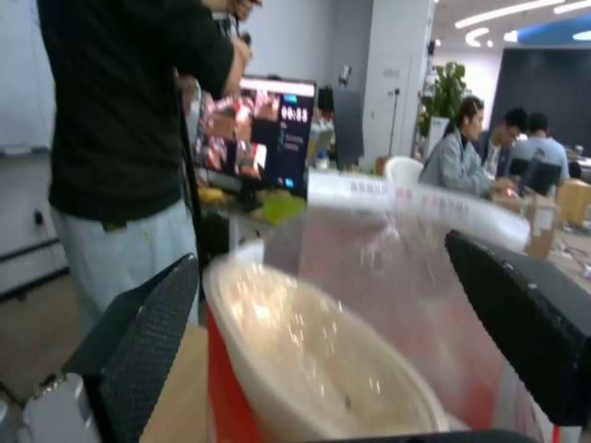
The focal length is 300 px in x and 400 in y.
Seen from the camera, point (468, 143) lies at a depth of 218 cm.
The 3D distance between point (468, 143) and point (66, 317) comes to 291 cm.
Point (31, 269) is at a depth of 218 cm.
